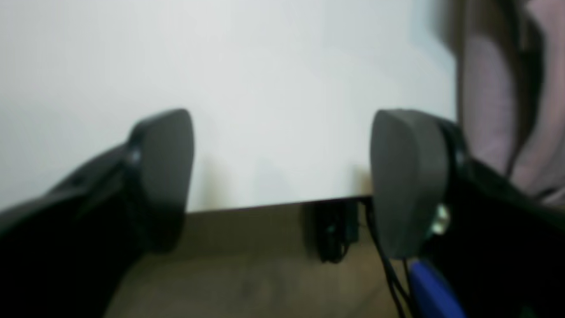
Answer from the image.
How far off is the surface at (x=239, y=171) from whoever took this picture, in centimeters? Approx. 16.0 centimeters
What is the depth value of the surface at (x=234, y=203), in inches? Approx. 6.5 inches
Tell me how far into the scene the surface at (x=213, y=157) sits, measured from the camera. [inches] Approx. 6.2 inches
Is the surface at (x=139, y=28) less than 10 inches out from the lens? Yes
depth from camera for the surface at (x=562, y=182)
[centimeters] Approx. 16.7 centimeters
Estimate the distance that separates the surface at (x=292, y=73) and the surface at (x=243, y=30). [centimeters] Approx. 2.7 centimeters
